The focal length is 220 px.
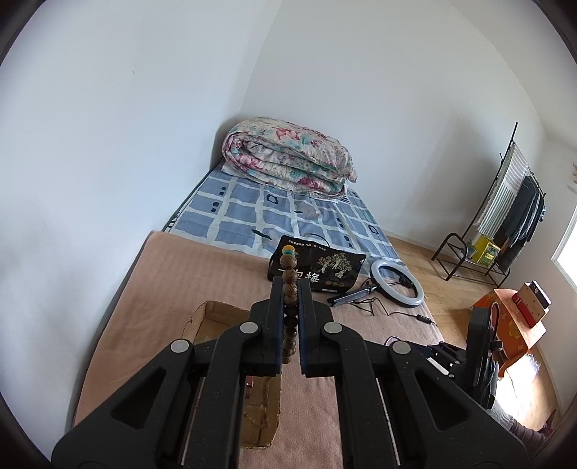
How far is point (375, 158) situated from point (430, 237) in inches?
45.41

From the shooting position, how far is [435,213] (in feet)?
6.26

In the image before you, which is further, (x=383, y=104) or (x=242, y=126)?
(x=383, y=104)

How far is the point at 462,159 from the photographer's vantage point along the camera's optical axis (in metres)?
1.60

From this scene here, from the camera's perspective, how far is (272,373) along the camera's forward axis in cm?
6.2

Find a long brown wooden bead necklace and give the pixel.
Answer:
(289, 288)

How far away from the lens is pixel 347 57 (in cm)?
119.4

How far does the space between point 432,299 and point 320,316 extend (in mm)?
1725

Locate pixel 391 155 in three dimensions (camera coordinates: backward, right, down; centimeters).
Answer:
(-160.6, 82.2, -58.0)

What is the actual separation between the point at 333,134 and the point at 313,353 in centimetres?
164.6

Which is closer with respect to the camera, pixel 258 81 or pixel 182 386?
pixel 182 386

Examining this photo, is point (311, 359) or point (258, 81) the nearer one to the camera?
point (311, 359)

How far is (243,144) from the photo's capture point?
1057mm

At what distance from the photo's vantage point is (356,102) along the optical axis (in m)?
1.38

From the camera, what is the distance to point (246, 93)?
1319 mm

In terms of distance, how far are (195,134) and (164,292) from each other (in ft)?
1.80

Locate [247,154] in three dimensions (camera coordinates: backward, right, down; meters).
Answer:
(-1.077, -0.215, -0.367)

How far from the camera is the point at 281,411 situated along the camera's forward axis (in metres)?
0.30

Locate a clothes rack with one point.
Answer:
(504, 217)
